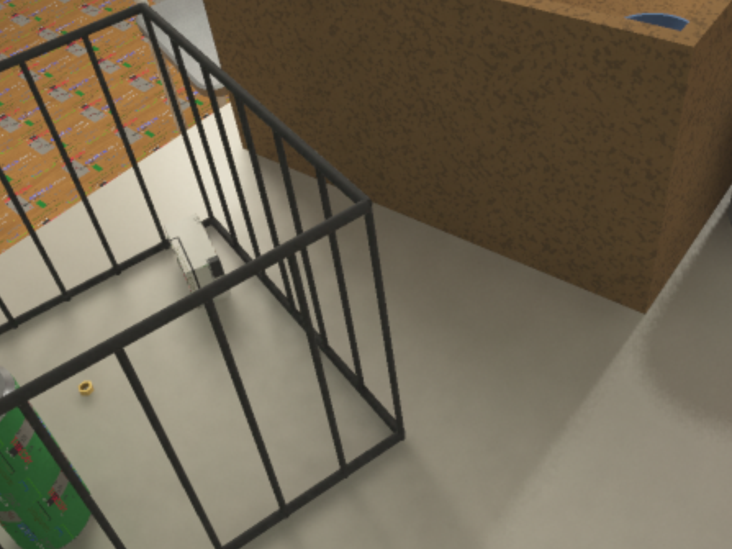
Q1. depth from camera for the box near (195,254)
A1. 66 cm

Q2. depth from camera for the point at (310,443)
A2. 58 cm

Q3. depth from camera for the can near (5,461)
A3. 47 cm

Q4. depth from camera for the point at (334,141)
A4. 71 cm

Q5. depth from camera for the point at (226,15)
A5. 69 cm

